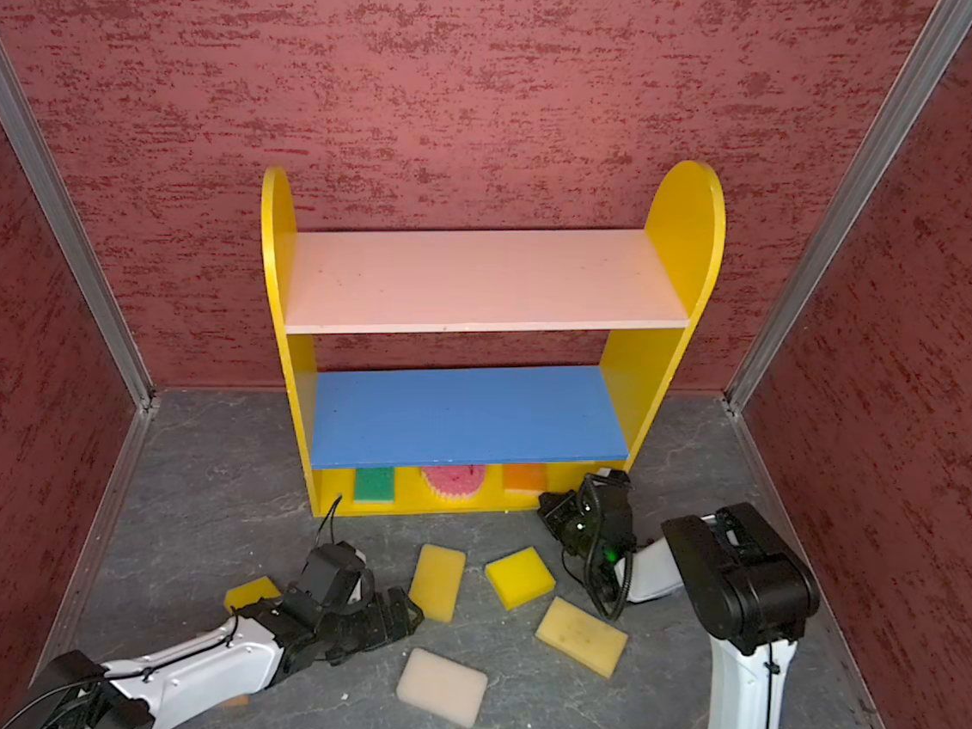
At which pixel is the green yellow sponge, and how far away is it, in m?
(373, 486), 1.061 m
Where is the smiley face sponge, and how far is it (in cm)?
(460, 483), 103.6 cm
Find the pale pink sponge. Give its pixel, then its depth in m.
(449, 691), 0.855 m
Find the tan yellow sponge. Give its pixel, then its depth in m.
(594, 645), 0.891 m
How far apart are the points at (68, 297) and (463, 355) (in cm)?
69.2
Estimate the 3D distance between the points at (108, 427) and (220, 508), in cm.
28.9
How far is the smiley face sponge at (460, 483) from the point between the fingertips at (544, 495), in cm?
15.0
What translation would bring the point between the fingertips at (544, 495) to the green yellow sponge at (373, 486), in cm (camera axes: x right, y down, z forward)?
-29.2, -1.6, -0.3
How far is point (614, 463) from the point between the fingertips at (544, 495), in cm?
13.3
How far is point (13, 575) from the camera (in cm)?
87.1
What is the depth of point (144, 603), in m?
0.95
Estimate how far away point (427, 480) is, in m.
1.06
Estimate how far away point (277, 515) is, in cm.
104.9
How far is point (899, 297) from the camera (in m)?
0.87
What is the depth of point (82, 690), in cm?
48.0
